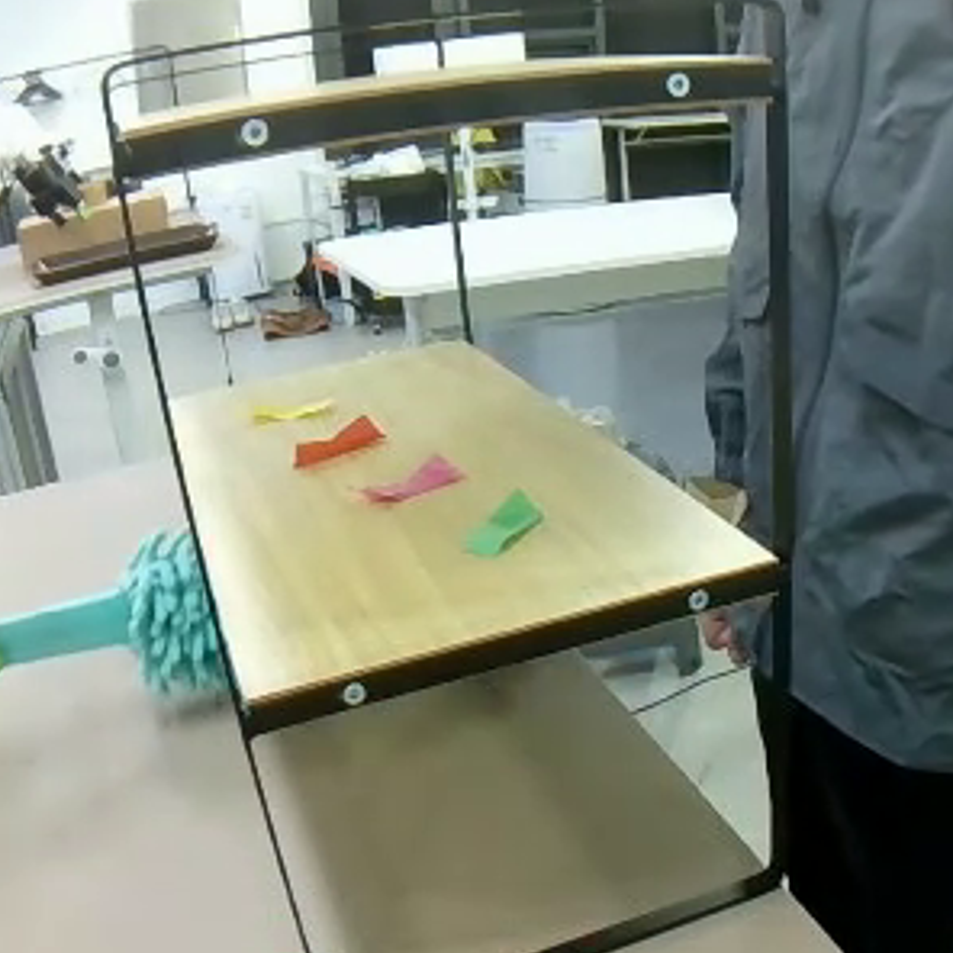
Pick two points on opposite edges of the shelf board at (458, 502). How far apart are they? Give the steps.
True size ≈ 19.9 cm
Edge pixels: (206, 569), (632, 457)
Size in pixels = √((632 − 206)² + (569 − 457)²) = 440 px
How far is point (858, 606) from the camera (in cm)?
60.3
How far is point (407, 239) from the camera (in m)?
2.198
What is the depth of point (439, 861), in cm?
54.6
